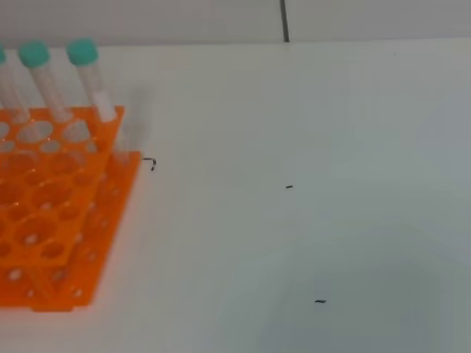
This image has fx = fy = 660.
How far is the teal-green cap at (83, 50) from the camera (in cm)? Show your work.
True size ≈ 2.1 cm
Edge pixels: (67, 55), (95, 48)
Apparent size = √((95 − 67)² + (55 − 48)²) = 29 px
Depth = focal length × true size / apparent size = 660 × 2.1 / 29 = 47.8 cm
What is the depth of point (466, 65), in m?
0.66
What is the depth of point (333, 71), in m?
0.66
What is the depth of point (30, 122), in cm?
53.2
